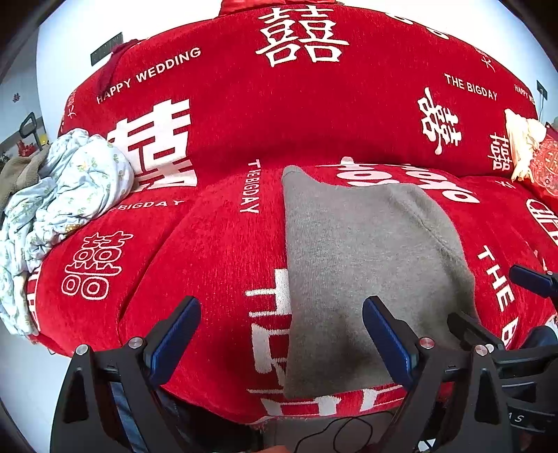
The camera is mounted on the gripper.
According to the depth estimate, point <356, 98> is 44 centimeters from the camera.
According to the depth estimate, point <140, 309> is 24 centimeters from the camera.
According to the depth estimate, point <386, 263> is 18 centimeters from the camera.
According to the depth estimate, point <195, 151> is 52 centimeters from the camera.
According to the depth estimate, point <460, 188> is 40 centimeters from the camera.
